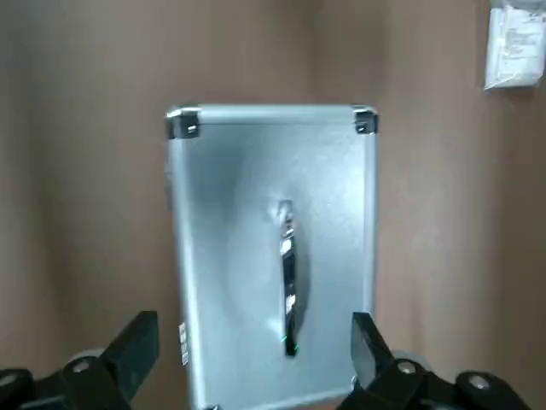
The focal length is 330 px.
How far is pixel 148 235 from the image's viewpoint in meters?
0.376

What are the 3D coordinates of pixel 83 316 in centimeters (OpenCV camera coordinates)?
(-21.7, 12.1, 37.2)

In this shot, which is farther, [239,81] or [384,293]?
[384,293]

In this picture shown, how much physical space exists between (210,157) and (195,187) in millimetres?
23

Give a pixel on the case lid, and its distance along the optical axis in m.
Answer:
[239,256], 0.242 m

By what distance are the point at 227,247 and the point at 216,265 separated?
1.5 cm

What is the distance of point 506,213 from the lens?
1.613ft

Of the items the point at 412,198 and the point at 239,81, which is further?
the point at 412,198

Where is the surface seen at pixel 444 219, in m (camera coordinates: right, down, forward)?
(0.242, 0.013, 0.467)

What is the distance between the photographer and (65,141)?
13.48 inches

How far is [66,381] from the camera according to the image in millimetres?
90

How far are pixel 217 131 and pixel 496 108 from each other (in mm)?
433

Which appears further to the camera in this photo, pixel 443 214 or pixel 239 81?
pixel 443 214

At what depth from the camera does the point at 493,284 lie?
0.506m

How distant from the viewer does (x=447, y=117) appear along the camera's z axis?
444 mm

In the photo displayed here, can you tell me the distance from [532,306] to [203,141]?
0.595m

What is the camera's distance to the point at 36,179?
0.342 m

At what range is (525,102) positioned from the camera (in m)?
0.470
